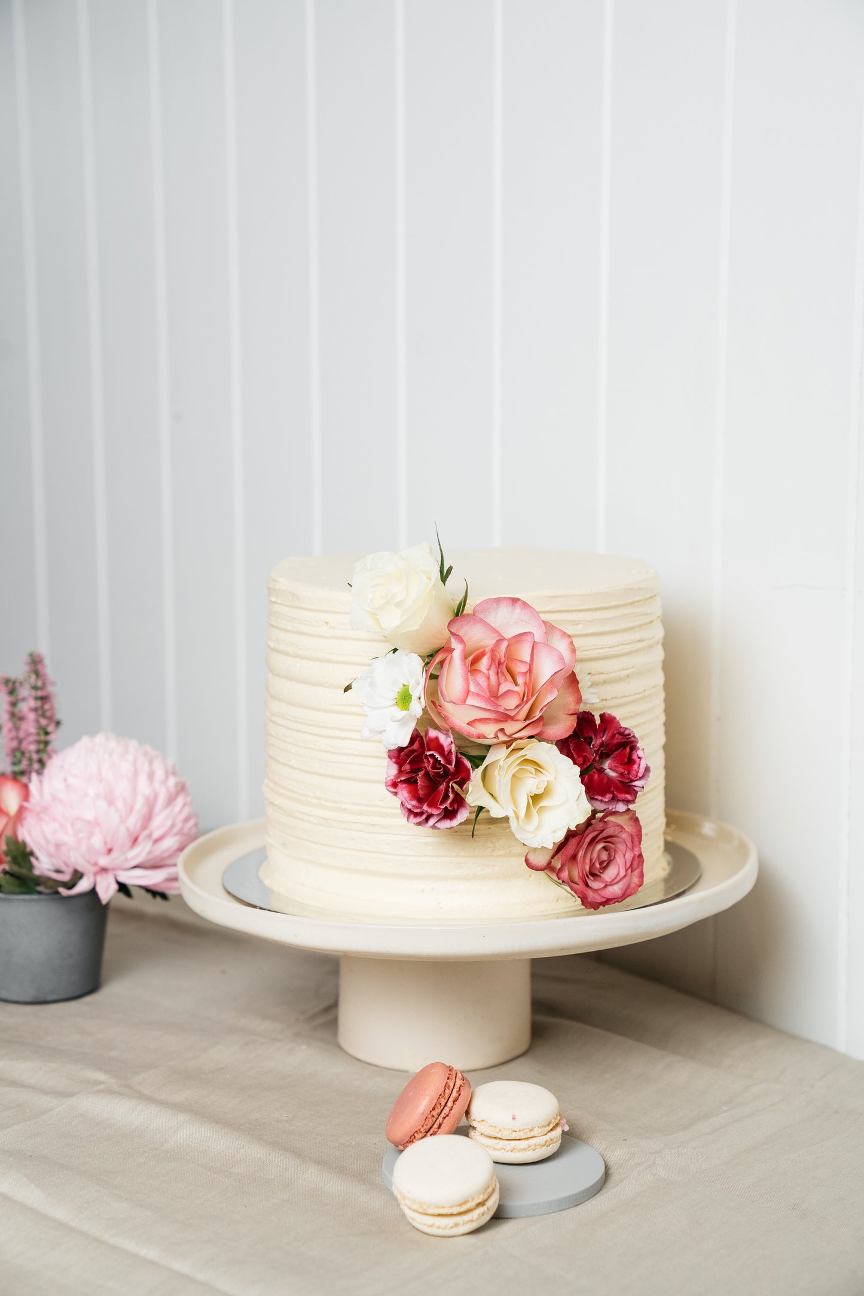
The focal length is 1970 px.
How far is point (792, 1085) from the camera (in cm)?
102.0
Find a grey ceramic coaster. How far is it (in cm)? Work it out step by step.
Pixel: (539, 1181)
Edge pixels: (384, 1181), (604, 1178)
Span in pixels = sqrt((604 - 384)^2 + (1181 - 1178)^2) = 220 px
Actual span ≈ 10.2 cm
Distance from the camera = focal length * actual span / span in pixels = 1970 * 10.2 / 220 = 91.3 cm
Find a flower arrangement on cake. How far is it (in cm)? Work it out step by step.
Pixel: (496, 725)
Edge pixels: (356, 567), (639, 886)
Span in pixels = sqrt((639 - 356)^2 + (886 - 567)^2) = 426 px
Actual span ≈ 19.9 cm
Distance from the camera = focal length * actual span / span in pixels = 1970 * 19.9 / 426 = 92.0 cm
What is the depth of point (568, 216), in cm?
115.7
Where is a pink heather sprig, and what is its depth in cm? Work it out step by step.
Pixel: (39, 713)
Edge pixels: (37, 652), (40, 772)
Span in pixels = sqrt((40 - 37)^2 + (772 - 652)^2) = 120 px
Actual span ≈ 7.4 cm
Distance from the camera = focal length * actual span / span in pixels = 1970 * 7.4 / 120 = 121.5 cm
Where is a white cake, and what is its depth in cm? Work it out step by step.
Pixel: (347, 770)
Edge pixels: (262, 867), (658, 595)
Span in pixels = sqrt((658 - 262)^2 + (867 - 595)^2) = 480 px
Actual span ≈ 23.9 cm
Distance from the camera = focal length * actual span / span in pixels = 1970 * 23.9 / 480 = 98.1 cm
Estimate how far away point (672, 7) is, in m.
1.085
